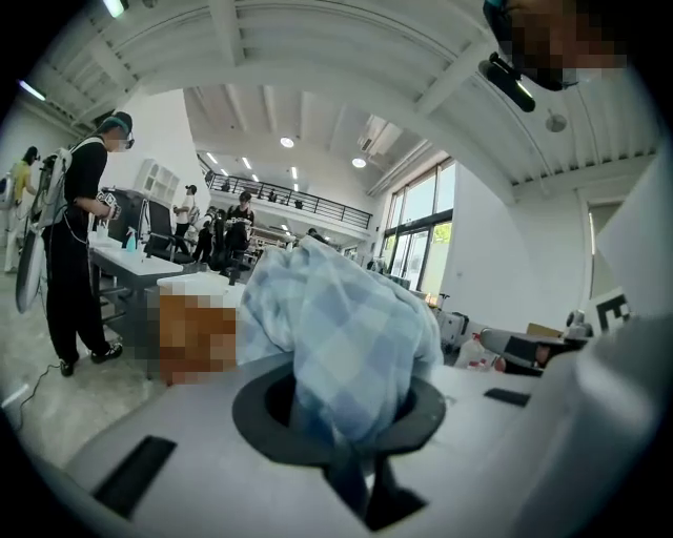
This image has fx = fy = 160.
camera distance: the spot at (457, 191) less than the spot at (432, 239)?
[A] No [B] Yes
B
Check if the spot at (443, 235) is closer to camera than the spot at (370, 136).
[A] Yes [B] No
A
Quick one: the spot at (242, 133) or the spot at (460, 332), which is farther out from the camera?
[A] the spot at (242, 133) [B] the spot at (460, 332)
A
How far back from the lens is the spot at (343, 121)?
[A] 586 cm [B] 840 cm [C] 1203 cm [D] 409 cm
D
